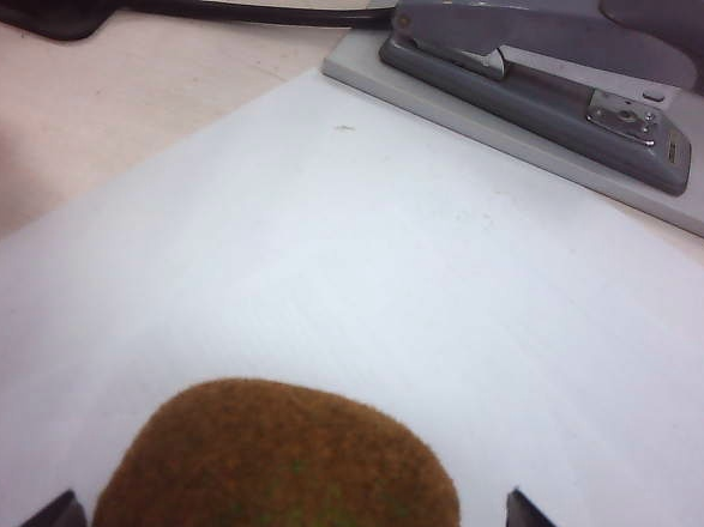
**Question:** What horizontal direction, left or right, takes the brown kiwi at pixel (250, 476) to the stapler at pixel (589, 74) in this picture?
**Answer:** right

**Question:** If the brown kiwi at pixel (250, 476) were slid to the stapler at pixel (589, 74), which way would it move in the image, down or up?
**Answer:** up

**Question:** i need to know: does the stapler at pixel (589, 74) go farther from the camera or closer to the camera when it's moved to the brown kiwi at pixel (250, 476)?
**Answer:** closer

